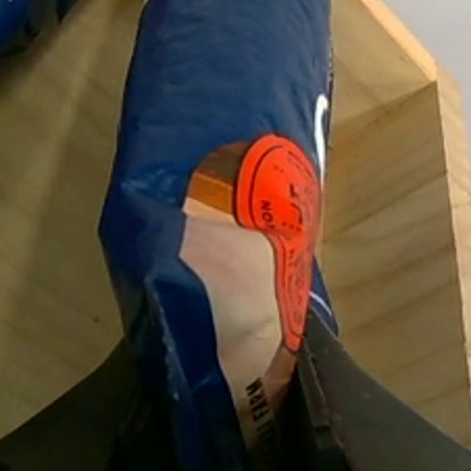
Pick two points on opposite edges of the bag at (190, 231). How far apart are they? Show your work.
True span ~ 2.9 cm
Edge pixels: (100, 230), (317, 234)
Span in pixels = sqrt((317 - 100)**2 + (234 - 230)**2) = 217 px
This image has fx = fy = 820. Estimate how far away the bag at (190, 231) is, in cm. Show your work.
Depth = focal length * true span / span in pixels = 820 * 2.9 / 217 = 11.0 cm
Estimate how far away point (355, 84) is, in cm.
28.9
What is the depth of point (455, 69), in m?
0.43
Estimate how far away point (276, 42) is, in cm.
12.0
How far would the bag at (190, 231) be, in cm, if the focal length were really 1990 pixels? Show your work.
Depth = focal length * true span / span in pixels = 1990 * 2.9 / 217 = 26.6 cm
